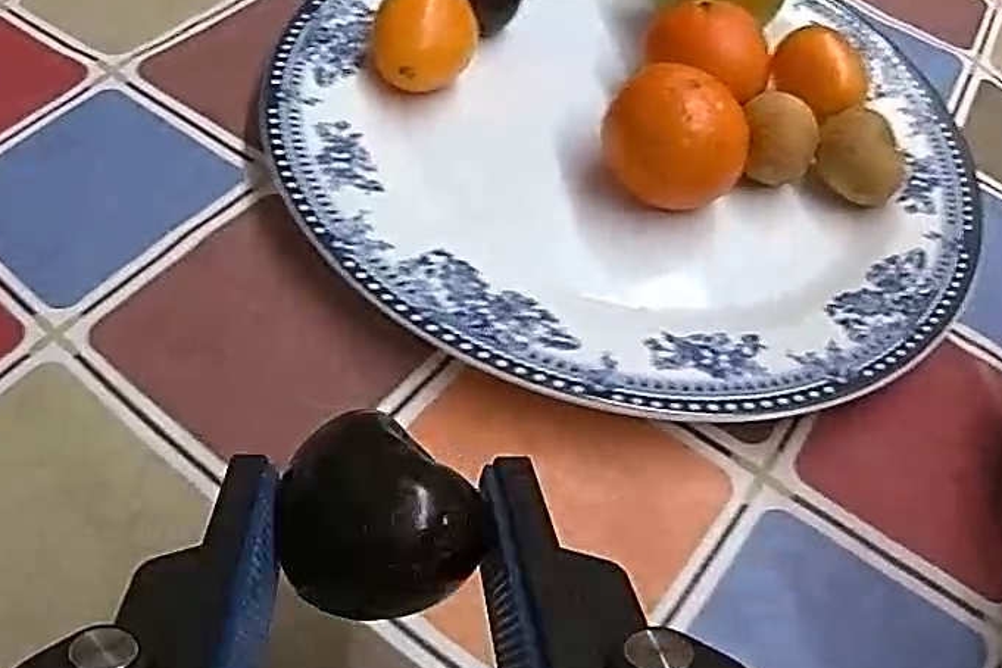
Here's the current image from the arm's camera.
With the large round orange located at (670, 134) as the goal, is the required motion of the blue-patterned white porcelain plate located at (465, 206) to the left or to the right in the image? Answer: right
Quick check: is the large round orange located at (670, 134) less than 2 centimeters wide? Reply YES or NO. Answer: NO.
